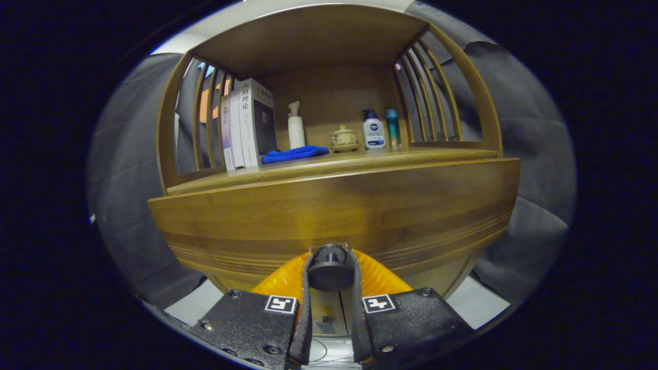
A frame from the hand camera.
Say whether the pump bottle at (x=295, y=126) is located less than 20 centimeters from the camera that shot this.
no
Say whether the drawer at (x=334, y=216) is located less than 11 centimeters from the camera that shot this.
no
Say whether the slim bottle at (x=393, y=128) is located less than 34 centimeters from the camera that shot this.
no
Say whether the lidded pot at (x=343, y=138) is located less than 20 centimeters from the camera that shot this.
no
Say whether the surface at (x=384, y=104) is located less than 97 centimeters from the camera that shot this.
yes
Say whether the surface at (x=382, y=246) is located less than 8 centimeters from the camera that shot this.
no
